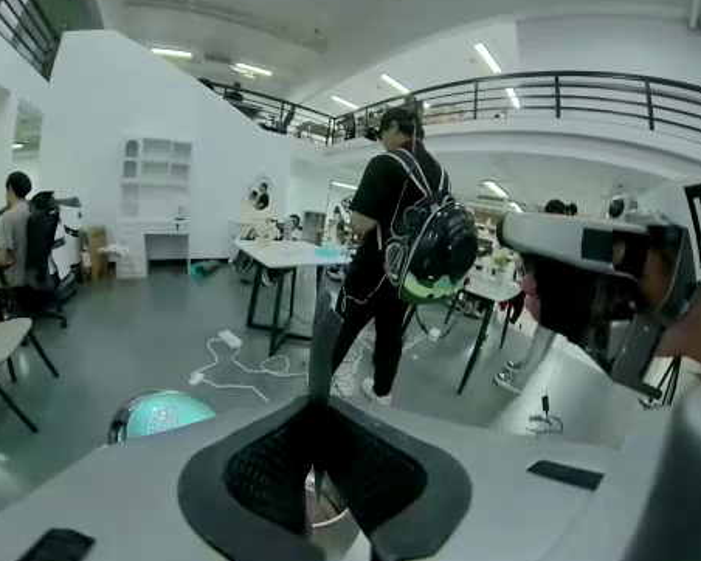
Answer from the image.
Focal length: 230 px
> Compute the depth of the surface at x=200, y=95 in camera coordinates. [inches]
108.2 inches
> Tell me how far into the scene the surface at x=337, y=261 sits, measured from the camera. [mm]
1670 millimeters
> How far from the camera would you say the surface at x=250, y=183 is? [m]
3.905 meters
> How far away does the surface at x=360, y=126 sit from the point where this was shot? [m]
6.056 meters
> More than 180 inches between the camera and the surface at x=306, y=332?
no
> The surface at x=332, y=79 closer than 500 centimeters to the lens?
no
